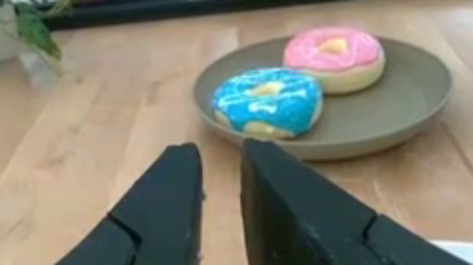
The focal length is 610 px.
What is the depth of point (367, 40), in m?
0.505
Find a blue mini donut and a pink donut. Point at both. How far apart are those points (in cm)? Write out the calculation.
Blue mini donut: pixel (267, 103), depth ≈ 44.1 cm
Pink donut: pixel (337, 53), depth ≈ 49.3 cm
Offset in the image plane ≈ 7.5 cm
Depth offset = 49.3 - 44.1 = 5.2 cm
Straight-line distance = sqrt(offset in the image plane^2 + depth offset^2) = sqrt(7.5^2 + 5.2^2) = 9.1 cm
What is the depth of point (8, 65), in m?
0.689
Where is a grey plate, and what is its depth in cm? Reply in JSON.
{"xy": [367, 116], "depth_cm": 45.5}
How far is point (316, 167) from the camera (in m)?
0.412
